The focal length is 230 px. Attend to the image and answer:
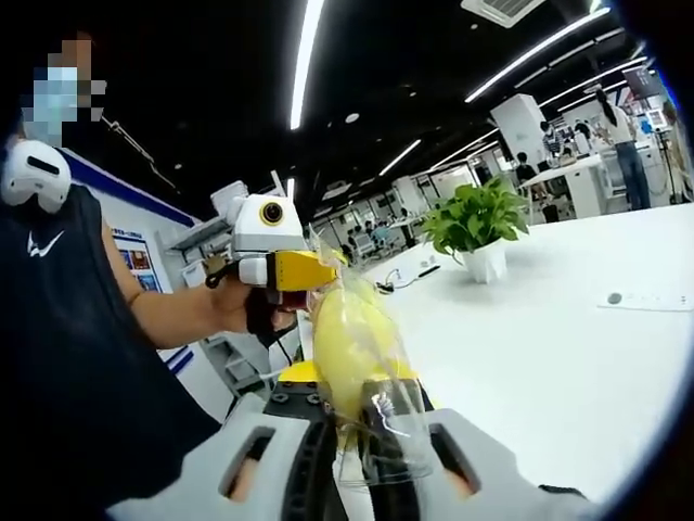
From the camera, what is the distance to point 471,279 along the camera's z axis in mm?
737

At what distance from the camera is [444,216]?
657 mm

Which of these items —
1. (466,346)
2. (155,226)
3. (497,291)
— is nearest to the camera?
(466,346)

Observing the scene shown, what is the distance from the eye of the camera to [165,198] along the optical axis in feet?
7.304

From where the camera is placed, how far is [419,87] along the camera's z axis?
2.707 m

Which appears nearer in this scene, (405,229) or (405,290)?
(405,290)

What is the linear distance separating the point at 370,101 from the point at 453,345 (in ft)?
11.296

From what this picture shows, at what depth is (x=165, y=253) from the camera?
191.7 cm

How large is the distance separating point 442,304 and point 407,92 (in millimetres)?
3473

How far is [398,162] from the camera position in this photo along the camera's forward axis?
529.6 cm

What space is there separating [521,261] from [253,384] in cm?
264.2

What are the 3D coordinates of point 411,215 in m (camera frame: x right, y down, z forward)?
(1.570, -1.013, 5.484)

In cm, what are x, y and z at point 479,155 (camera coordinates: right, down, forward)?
(336.4, -257.0, 474.4)

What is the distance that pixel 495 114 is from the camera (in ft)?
12.634

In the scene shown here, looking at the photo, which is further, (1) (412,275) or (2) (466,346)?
(1) (412,275)

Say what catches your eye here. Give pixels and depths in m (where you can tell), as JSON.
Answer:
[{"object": "broad white table", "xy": [563, 358]}, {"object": "white pot", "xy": [487, 264], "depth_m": 0.612}]

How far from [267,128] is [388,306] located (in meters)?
2.795

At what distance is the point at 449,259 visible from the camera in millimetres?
1068
